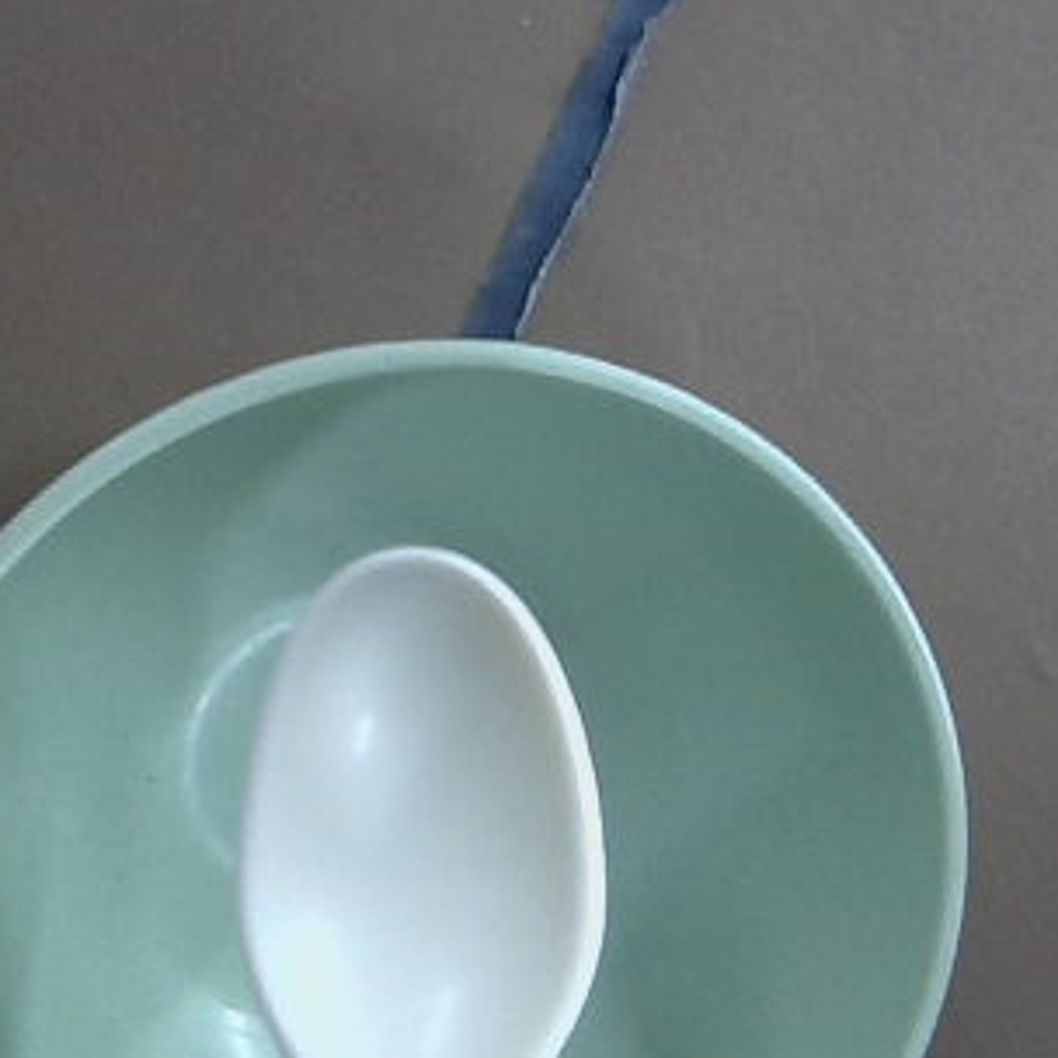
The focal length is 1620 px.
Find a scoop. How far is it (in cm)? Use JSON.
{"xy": [422, 840], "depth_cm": 15.6}
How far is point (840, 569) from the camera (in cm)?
18.9
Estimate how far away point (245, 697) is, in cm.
22.5
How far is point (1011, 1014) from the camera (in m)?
0.269
